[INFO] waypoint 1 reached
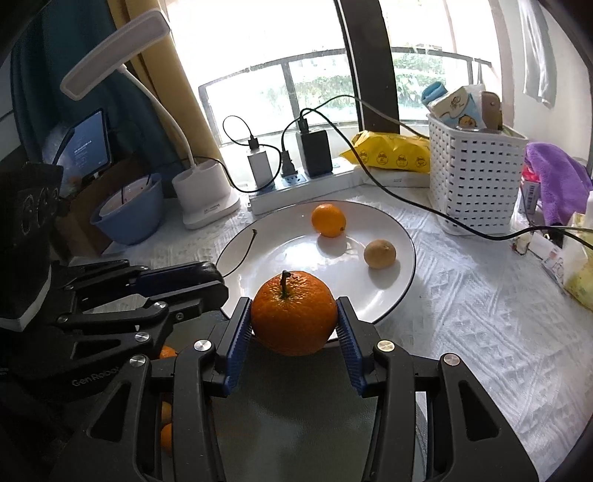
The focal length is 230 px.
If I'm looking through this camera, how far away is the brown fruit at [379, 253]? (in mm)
181mm

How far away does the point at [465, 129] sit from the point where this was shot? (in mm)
142mm

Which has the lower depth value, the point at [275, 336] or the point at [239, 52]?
the point at [275, 336]

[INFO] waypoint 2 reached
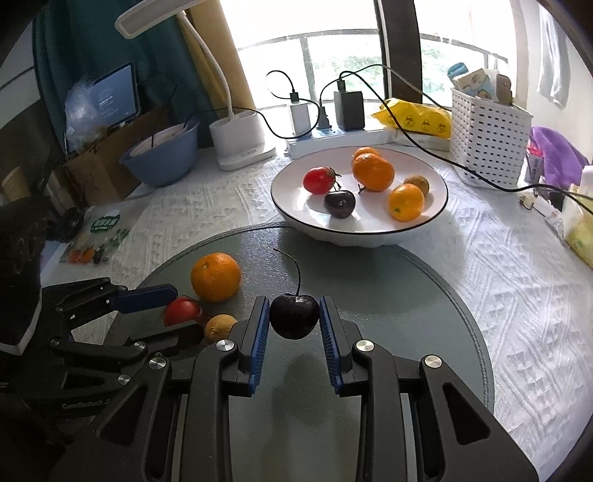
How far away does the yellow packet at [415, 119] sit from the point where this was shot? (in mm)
284mm

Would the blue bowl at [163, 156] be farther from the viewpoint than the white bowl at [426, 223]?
yes

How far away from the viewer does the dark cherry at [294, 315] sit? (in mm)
110mm

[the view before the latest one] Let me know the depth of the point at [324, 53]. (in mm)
1134mm

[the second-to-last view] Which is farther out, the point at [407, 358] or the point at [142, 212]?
the point at [142, 212]

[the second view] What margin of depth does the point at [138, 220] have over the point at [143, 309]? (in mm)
141mm

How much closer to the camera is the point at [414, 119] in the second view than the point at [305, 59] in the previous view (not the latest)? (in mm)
889mm

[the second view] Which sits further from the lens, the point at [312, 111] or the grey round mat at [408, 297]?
the point at [312, 111]

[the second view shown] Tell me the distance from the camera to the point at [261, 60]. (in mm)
1369mm

